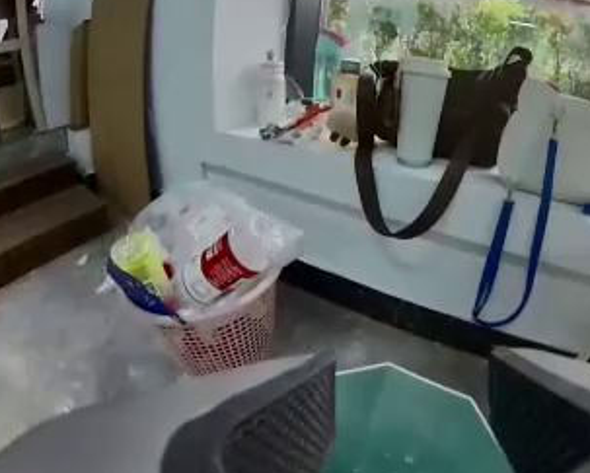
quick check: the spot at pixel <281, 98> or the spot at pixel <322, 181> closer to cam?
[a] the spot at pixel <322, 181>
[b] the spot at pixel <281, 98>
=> [a]
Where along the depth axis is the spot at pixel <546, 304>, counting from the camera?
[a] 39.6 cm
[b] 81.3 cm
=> [a]
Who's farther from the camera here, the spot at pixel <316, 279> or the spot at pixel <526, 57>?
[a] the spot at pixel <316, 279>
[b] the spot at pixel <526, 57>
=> [a]
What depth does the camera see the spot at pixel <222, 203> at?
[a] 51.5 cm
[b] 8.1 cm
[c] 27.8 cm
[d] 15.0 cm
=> [a]
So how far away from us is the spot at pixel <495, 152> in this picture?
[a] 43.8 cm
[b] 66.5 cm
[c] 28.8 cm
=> [a]
